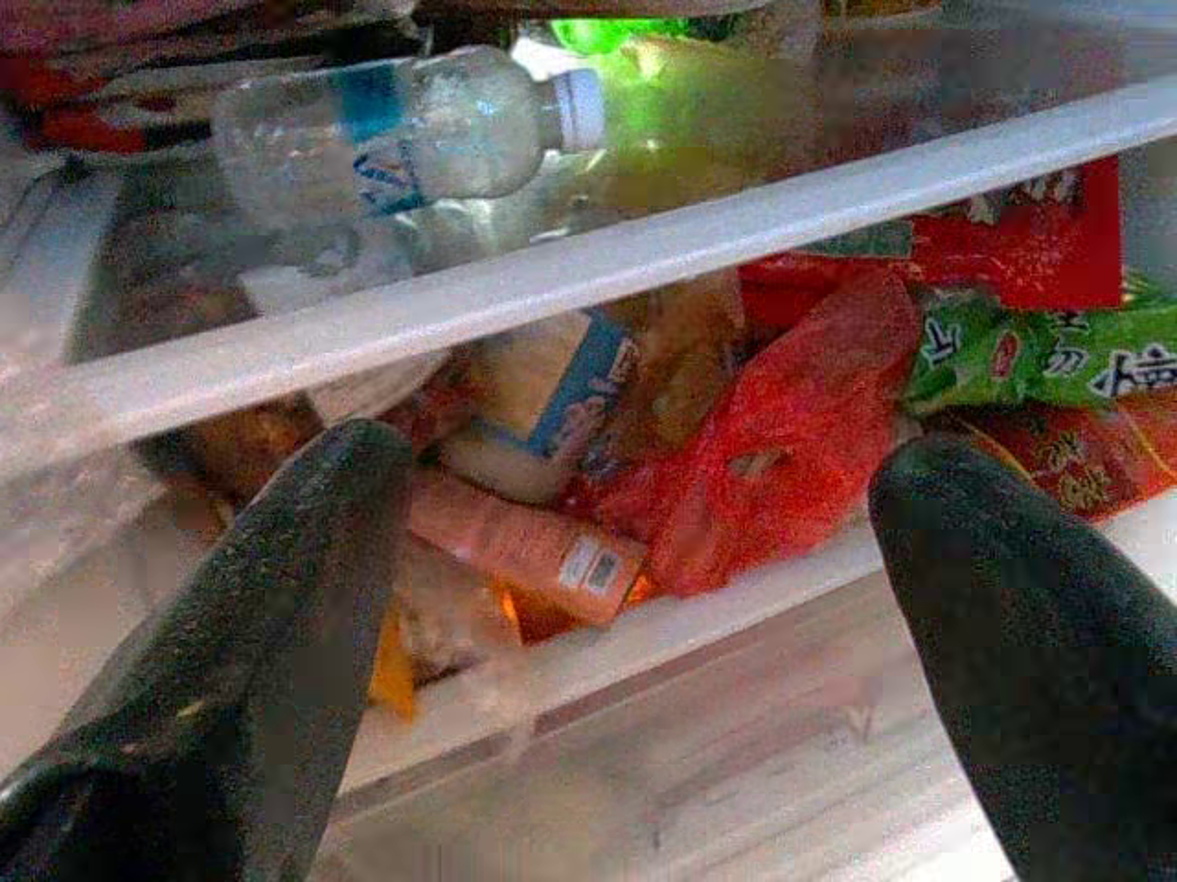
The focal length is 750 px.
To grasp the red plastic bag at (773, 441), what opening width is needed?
3.4 inches
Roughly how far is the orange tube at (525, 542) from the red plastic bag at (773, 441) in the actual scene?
5.1 inches
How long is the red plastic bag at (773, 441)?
6.8 inches
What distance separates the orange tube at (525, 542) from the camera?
14.3 inches
